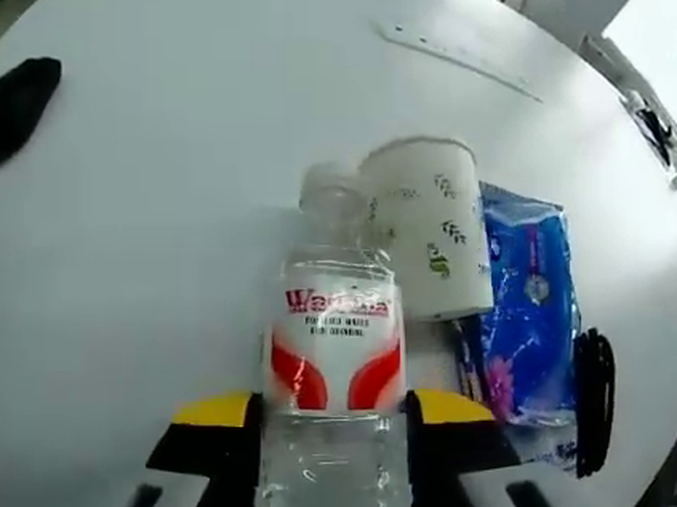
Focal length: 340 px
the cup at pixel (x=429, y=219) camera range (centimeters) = 14.5
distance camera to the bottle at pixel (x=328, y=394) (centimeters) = 10.1
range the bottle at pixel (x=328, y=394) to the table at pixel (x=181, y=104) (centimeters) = 20.2
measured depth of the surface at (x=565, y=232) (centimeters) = 18.6
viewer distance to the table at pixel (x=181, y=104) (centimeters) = 19.5
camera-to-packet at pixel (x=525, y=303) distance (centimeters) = 18.5
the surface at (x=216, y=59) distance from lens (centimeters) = 22.4
